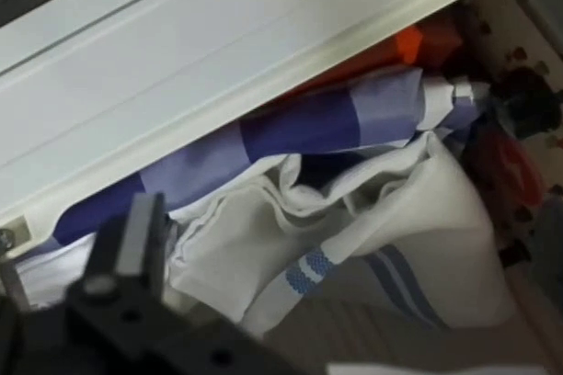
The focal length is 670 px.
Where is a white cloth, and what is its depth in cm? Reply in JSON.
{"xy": [275, 234], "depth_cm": 34.7}
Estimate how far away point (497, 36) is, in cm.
25.9
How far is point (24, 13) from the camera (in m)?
0.238
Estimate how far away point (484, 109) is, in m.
0.270
